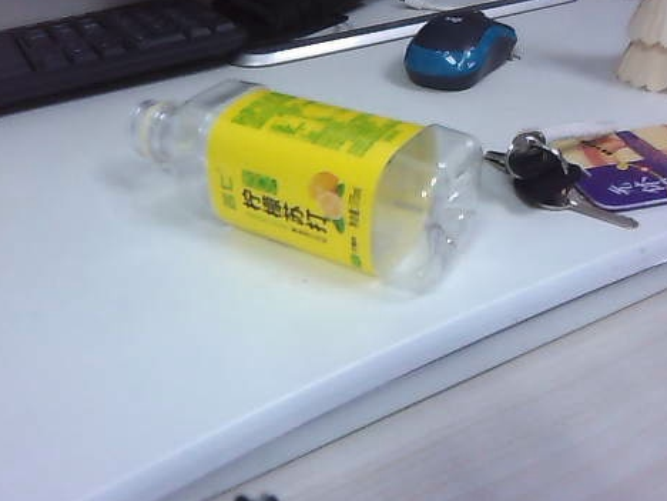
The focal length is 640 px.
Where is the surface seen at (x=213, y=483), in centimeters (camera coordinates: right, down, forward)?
(-4.3, 8.3, 22.9)

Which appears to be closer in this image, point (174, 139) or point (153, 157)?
point (174, 139)

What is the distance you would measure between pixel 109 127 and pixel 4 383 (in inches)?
8.41

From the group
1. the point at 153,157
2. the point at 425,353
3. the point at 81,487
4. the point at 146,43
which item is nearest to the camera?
the point at 81,487

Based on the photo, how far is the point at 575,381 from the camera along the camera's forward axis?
0.30m

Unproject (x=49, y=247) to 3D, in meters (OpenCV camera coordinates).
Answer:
(-0.131, -0.001, 0.298)

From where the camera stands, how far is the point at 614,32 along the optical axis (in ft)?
1.67

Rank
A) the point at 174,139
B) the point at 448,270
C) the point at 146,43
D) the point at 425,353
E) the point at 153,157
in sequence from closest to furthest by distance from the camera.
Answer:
the point at 425,353 < the point at 448,270 < the point at 174,139 < the point at 153,157 < the point at 146,43

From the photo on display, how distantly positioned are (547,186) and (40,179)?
0.26 m

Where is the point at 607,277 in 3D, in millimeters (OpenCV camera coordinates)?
(118, 12, 282)

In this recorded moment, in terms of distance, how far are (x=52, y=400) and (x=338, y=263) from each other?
0.12 m

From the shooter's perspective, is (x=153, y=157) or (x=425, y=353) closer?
(x=425, y=353)

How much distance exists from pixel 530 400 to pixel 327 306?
0.342 feet

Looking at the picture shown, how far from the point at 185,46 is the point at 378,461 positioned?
0.32m

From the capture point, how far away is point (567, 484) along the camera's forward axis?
10.00 inches

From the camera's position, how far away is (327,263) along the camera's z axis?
0.28 m

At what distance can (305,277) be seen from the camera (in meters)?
0.27

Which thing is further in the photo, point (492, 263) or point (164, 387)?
point (492, 263)

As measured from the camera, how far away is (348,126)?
0.26 meters

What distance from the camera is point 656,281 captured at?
322 millimetres

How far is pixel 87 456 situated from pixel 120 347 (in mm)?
48

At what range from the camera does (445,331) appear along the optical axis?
0.25 meters

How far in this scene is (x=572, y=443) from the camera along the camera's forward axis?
0.27m
